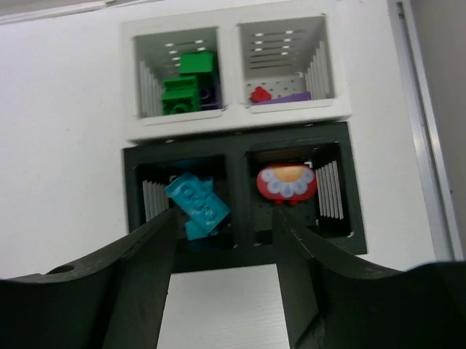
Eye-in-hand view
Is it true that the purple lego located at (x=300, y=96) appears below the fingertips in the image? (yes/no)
No.
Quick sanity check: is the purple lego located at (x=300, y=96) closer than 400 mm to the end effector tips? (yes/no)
Yes
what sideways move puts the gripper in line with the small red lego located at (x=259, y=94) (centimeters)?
From here, 3.5 cm to the right.
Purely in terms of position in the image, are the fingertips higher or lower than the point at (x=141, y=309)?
In the image, the fingertips appear higher than the point at (x=141, y=309).
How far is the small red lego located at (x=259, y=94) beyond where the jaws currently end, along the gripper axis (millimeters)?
Roughly 203 mm.
